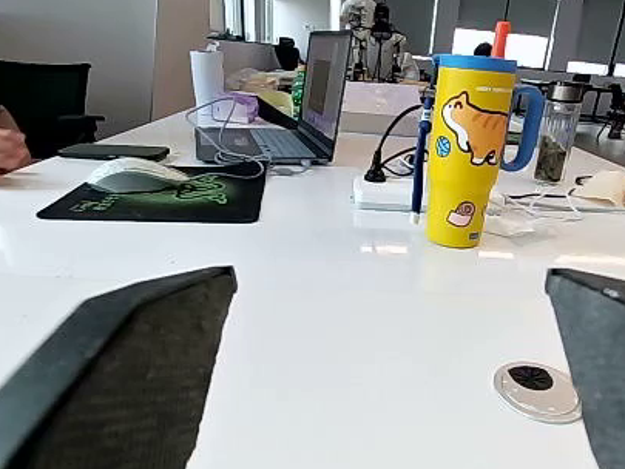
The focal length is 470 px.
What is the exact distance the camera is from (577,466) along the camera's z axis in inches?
9.02

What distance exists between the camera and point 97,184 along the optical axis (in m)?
0.69

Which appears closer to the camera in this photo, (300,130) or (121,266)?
(121,266)

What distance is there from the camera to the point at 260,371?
12.22 inches

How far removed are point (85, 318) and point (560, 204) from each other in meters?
0.76

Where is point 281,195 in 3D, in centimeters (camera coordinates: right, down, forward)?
(-4.4, -5.8, 71.0)

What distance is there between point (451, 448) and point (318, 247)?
295 millimetres

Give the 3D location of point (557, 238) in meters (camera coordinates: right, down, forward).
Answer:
(0.314, 0.005, 0.560)

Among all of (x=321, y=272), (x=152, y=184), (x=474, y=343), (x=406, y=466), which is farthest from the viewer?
(x=152, y=184)

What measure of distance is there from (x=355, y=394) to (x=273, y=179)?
1.777ft

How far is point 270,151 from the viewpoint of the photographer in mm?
933

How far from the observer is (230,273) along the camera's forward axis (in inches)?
3.84

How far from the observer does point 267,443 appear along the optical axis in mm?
253

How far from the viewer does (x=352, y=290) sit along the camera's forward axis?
42.0 centimetres

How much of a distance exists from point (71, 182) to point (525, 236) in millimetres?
627

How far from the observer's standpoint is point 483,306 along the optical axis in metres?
0.39

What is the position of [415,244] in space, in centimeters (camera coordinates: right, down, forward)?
(11.9, 1.2, 52.7)

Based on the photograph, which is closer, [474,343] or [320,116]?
[474,343]

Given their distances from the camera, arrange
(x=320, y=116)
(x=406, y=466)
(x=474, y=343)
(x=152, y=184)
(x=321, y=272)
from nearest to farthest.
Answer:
1. (x=406, y=466)
2. (x=474, y=343)
3. (x=321, y=272)
4. (x=152, y=184)
5. (x=320, y=116)

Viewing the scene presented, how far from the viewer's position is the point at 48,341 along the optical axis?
0.224ft

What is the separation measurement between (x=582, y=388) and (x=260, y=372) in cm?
25.6

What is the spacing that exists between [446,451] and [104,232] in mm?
438

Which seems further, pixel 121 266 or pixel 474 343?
pixel 121 266
